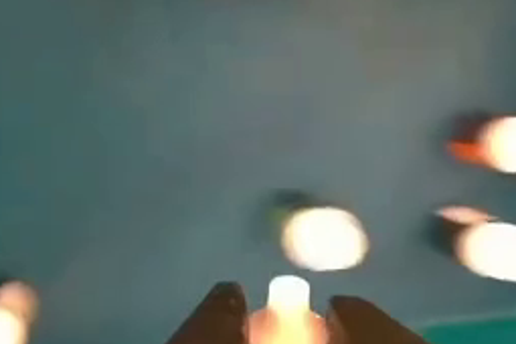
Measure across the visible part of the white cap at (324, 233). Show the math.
Physical size: about 2.0 cm
Endpoints: (324, 207), (324, 270)
Apparent size = 270 - 207 = 63 px
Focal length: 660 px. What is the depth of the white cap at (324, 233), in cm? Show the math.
Depth = focal length * physical size / apparent size = 660 * 2.0 / 63 = 21.0 cm
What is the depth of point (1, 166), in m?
0.212
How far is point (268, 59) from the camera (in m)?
0.221
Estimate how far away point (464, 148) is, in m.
0.230
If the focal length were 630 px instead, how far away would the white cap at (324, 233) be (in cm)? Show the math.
Depth = focal length * physical size / apparent size = 630 * 2.0 / 63 = 20.0 cm
